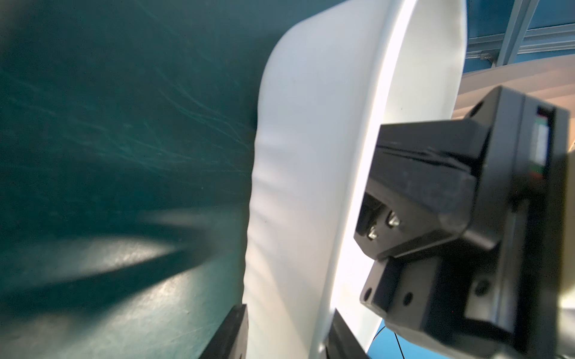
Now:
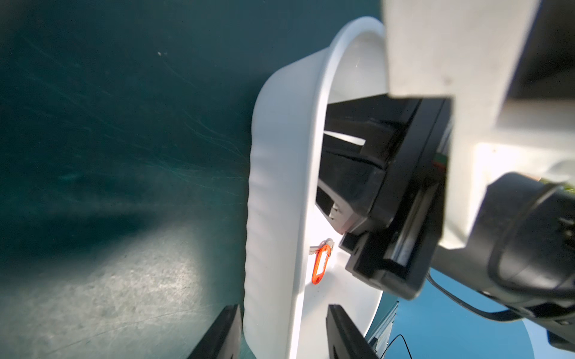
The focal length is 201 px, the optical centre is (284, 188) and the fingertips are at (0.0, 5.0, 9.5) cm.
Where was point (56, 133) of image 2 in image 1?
out of view
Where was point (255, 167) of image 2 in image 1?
[261, 159]
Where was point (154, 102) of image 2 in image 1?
[106, 52]
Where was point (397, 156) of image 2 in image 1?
[488, 160]
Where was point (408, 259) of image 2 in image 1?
[516, 323]
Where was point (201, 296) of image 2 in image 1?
[186, 321]
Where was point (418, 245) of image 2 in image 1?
[528, 301]
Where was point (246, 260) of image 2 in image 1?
[246, 273]
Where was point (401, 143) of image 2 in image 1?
[490, 143]
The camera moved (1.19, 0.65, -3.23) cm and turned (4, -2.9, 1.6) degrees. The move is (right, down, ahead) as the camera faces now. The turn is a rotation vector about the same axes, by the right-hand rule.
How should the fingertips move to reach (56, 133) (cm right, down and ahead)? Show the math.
Same point in image 1: out of view, so can't triangulate
Depth ≈ 7.8 cm
Right of the camera = (x - centre x) * depth / focal length = (56 - 284) * 7.8 / 201 = -8.8 cm
Down from the camera = (y - centre y) * depth / focal length = (133 - 188) * 7.8 / 201 = -2.1 cm
Offset = (right, down, depth) - fingertips = (-8.8, -2.1, 7.8) - (0.0, 5.0, 9.5) = (-8.8, -7.1, -1.7) cm
Between the fingers? no
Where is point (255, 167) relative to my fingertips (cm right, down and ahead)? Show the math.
Same point in image 1: (261, 159)
Lens distortion: small
With the camera's turn undone = (261, 159) rotated by (-4, 2.9, -1.6) degrees = (271, 174)
Disparity in x = 271 - 255 = 16 px
Pixels from centre = 271 - 284 = -13 px
Depth = (focal length * move right - pixels from centre * move ahead) / disparity = (201 * 1.19 - (-13) * (-3.23)) / 16 = (239.19 - 41.99) / 16 = 197.2 / 16 = 12.3 cm
Right of the camera = (x - centre x) * depth / focal length = (255 - 284) * 12.3 / 201 = -1.8 cm
Down from the camera = (y - centre y) * depth / focal length = (167 - 188) * 12.3 / 201 = -1.3 cm
Offset = (right, down, depth) - fingertips = (-1.8, -1.3, 12.3) - (0.0, 5.0, 9.5) = (-1.8, -6.3, 2.8) cm
Between the fingers? no
